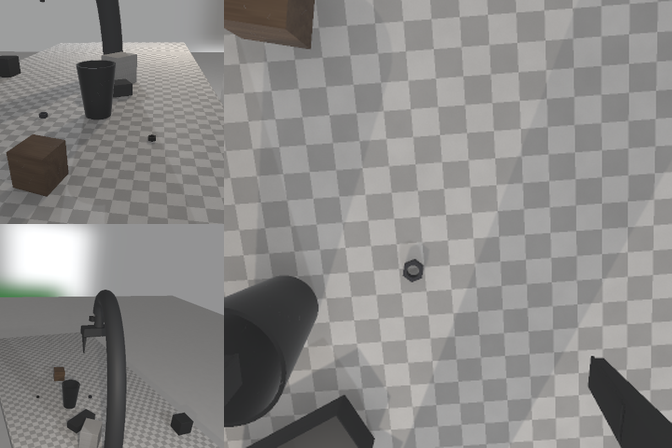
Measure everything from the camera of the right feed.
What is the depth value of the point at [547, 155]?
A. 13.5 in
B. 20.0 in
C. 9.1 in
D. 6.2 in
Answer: A
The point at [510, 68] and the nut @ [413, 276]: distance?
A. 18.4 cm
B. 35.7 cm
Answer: A
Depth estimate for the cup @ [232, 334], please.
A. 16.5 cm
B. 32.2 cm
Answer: B
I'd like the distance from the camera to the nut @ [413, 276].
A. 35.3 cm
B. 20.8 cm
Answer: A
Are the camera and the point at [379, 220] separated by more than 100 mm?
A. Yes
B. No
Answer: A
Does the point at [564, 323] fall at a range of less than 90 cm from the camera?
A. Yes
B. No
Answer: A
